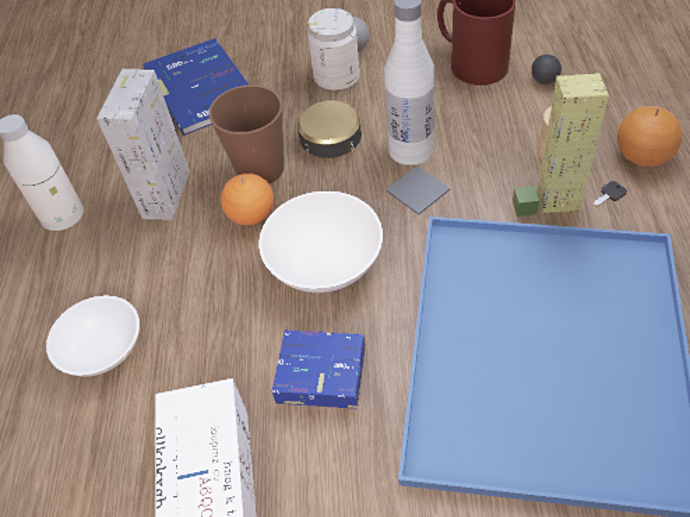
Input: Which is closer to where the photo was taken from, the box seen at (319,369) or the cube seen at (525,200)?
Output: The box.
Input: Which is closer to where the photo was taken from, the bottle seen at (38,175) or the point at (636,80)?
Output: The bottle seen at (38,175).
Input: Which is closer to where the photo was taken from, the point at (495,390) or the point at (222,199)?
Output: The point at (495,390).
